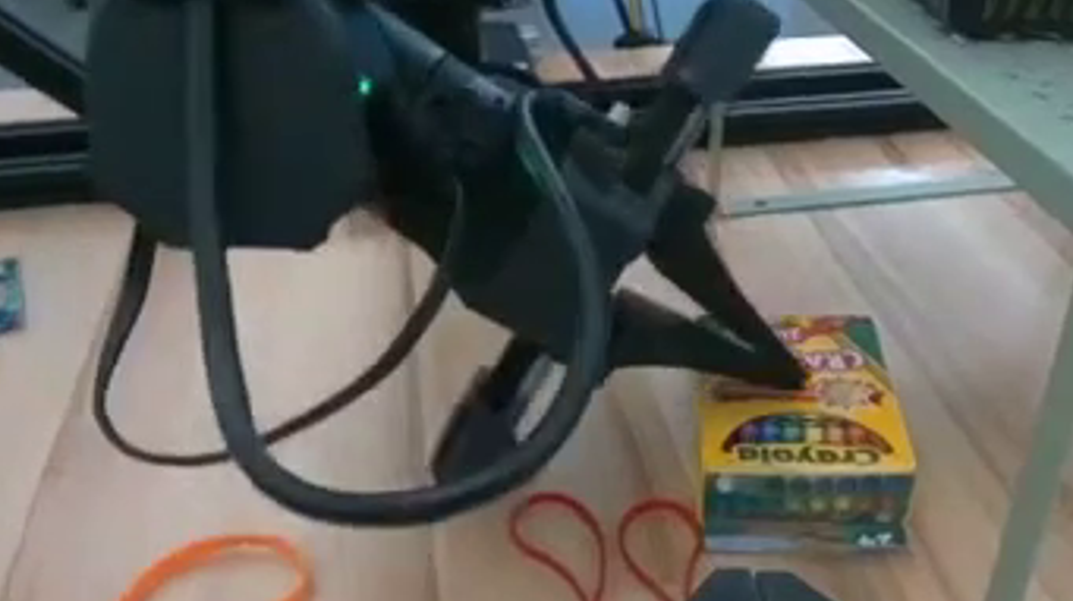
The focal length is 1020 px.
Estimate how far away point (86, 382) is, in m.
0.42
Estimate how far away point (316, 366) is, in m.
0.43
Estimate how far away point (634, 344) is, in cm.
33.1
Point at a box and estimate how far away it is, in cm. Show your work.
Position in the image: (810, 460)
Endpoints: (703, 437), (904, 430)
Size in the image = √((904 - 703)² + (437 - 430)²) = 201 px
Real size ≈ 7.1 cm
Distance = focal length × real size / size in the image = 1020 × 7.1 / 201 = 36.0 cm
